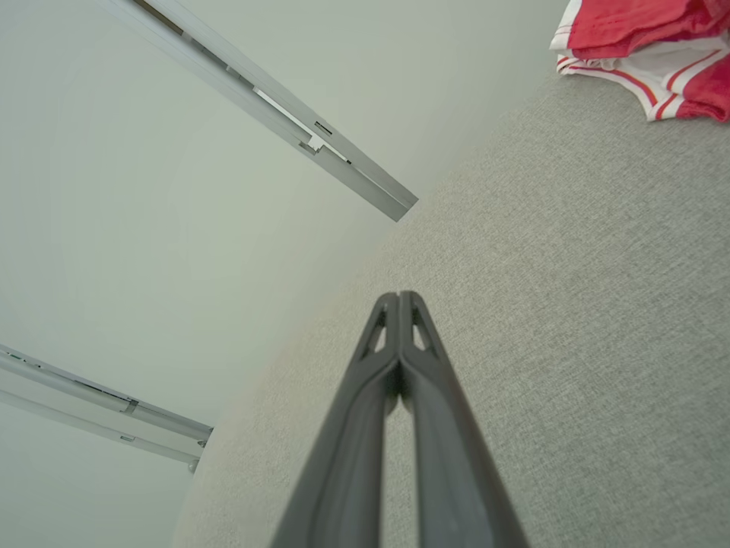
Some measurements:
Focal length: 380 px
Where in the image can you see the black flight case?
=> There isn't a black flight case in this view.
